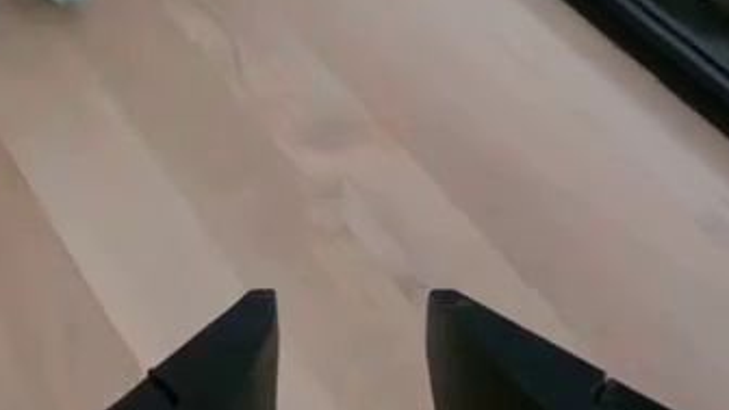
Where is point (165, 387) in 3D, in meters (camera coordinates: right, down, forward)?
(-0.020, 0.019, 0.070)

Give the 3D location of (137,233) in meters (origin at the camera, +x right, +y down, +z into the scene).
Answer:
(-0.082, 0.010, 0.245)

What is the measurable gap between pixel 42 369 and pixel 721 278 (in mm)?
267

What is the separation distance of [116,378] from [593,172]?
0.223 meters

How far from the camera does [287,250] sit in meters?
0.258

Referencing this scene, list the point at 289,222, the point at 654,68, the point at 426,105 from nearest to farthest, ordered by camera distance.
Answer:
the point at 289,222
the point at 426,105
the point at 654,68

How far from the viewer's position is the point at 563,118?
344mm

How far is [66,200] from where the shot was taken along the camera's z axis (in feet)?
0.800

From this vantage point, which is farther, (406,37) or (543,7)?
(543,7)

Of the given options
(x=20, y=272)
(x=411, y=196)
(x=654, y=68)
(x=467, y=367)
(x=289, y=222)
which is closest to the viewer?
(x=467, y=367)

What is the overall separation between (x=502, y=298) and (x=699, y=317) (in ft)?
0.271

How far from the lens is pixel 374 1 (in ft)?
1.184

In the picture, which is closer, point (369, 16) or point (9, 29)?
point (9, 29)

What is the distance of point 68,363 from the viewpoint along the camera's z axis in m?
0.210

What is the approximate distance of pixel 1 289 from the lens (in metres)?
0.218

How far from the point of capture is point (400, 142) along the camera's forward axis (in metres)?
0.307

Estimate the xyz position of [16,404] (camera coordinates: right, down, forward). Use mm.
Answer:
(-104, 60, 199)

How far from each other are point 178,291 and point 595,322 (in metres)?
0.157

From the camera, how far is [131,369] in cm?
21.5

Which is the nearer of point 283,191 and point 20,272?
point 20,272

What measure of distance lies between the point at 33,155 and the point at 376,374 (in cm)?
14.9

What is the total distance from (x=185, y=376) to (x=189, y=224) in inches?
7.32

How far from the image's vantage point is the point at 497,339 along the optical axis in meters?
0.088
